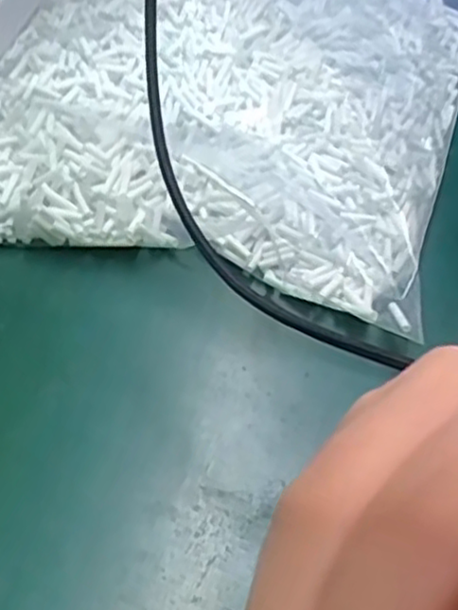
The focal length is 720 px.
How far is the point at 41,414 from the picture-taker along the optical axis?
0.38 metres

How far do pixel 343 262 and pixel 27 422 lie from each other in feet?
0.66

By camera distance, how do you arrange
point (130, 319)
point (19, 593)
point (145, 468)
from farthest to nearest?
point (130, 319)
point (145, 468)
point (19, 593)

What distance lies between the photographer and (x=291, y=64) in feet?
1.63

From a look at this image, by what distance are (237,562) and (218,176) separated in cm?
23.7

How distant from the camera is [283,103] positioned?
48.2cm

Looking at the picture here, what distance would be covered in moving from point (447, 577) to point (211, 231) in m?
0.37

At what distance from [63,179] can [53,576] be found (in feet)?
0.78

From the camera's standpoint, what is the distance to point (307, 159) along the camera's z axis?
1.496 ft

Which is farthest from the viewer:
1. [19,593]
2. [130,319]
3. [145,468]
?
[130,319]

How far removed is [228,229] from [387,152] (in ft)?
0.36

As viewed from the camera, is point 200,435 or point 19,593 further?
point 200,435

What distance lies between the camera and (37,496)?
34.8 cm

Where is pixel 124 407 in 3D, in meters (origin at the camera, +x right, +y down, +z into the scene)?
(-0.057, 0.055, 0.383)

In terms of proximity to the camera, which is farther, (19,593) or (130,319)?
(130,319)

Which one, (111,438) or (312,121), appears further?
(312,121)

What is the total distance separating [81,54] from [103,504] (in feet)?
1.01

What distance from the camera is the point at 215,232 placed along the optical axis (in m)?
0.44

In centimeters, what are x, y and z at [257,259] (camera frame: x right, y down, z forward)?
(1.7, -2.7, 43.5)

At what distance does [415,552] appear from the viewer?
0.279 feet

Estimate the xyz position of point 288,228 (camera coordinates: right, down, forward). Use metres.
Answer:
(0.035, -0.045, 0.435)

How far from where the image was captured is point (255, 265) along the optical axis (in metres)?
0.43

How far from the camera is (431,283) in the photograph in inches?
18.08
